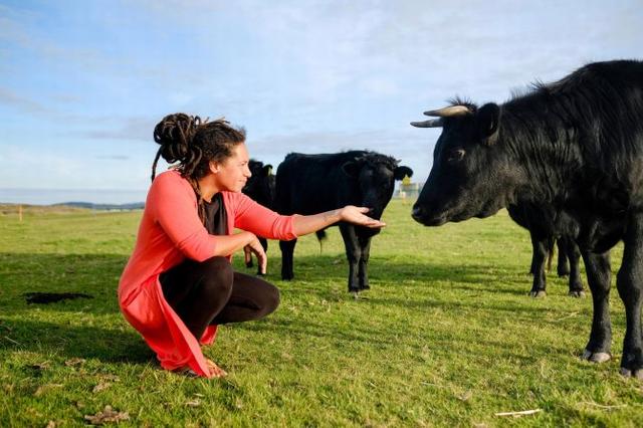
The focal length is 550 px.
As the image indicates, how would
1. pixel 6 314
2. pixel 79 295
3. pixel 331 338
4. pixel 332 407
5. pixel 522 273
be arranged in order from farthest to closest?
1. pixel 522 273
2. pixel 79 295
3. pixel 6 314
4. pixel 331 338
5. pixel 332 407

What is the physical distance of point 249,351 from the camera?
4941 millimetres

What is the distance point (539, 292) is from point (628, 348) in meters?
3.63

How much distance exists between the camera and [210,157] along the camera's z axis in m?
4.14

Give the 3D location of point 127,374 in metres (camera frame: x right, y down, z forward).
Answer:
(-1.48, 1.22, 4.16)

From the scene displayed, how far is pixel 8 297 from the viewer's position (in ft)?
24.9

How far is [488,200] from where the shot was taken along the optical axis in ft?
16.1

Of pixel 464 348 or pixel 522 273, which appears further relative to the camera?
pixel 522 273

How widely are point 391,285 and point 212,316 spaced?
485 cm

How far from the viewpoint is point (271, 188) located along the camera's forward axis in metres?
12.4

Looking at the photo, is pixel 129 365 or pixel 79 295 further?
pixel 79 295

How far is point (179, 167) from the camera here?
4.22m

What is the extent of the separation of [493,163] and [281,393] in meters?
2.68

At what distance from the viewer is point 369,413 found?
3.40m

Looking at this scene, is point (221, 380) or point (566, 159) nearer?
point (221, 380)

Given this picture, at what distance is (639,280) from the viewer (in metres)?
4.39

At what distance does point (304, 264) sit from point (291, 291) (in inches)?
141

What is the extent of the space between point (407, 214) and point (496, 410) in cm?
2742

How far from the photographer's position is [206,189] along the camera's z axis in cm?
432

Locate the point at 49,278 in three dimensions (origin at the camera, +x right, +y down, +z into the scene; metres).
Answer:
(-4.76, 1.13, 9.55)

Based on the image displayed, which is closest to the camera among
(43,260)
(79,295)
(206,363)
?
(206,363)

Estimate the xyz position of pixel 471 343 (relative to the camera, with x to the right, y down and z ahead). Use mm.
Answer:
(1423, 1223, 5172)

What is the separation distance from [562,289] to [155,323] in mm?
6400
